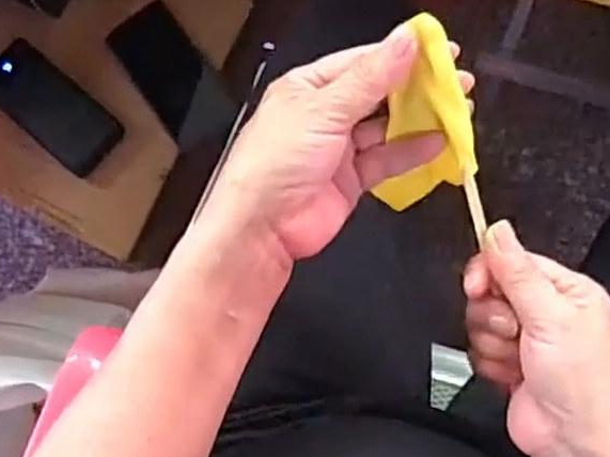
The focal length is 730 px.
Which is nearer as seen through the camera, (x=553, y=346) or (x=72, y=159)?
(x=553, y=346)

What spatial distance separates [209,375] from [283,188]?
96mm

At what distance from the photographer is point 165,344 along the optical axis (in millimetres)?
340

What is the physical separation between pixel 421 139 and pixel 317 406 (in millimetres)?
167

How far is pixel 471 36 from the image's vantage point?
2.845ft

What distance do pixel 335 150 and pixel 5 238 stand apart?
2.428ft

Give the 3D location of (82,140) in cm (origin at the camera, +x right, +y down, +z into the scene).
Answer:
(-23.6, -9.1, 77.6)

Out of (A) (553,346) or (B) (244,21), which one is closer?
(A) (553,346)

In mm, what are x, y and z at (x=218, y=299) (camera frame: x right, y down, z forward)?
(-41, 34, 342)

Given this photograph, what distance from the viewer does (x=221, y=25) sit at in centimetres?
81.9

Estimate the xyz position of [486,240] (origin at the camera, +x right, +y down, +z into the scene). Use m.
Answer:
(0.090, 0.007, 0.375)

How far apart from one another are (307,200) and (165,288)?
80mm

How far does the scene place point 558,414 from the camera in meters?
0.351

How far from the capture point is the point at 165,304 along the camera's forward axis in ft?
1.118

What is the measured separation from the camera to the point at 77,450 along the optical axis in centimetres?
33.5

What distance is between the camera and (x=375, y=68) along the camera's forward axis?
35.3 centimetres

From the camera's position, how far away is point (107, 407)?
1.112 ft

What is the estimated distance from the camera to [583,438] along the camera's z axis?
34.1cm

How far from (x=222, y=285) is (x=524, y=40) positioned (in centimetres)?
63.8

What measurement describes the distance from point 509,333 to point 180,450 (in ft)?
0.578

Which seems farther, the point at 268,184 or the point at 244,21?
the point at 244,21
